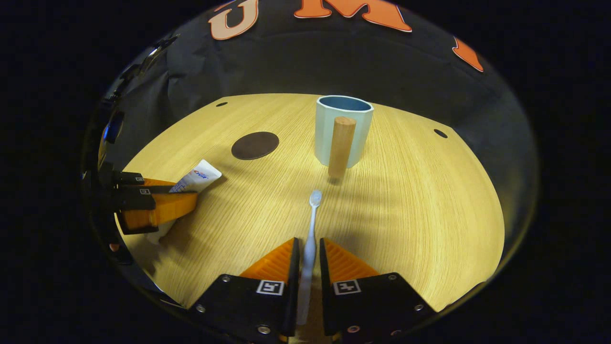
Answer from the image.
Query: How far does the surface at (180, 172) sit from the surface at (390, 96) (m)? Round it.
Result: around 0.69 m
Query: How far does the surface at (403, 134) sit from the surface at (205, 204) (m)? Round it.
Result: around 0.45 m
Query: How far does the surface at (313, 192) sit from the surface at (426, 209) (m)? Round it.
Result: around 0.17 m
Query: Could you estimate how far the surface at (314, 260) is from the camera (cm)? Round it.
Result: around 14 cm
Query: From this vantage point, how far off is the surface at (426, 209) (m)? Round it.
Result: around 0.18 m
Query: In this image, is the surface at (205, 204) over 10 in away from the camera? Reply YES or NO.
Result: NO
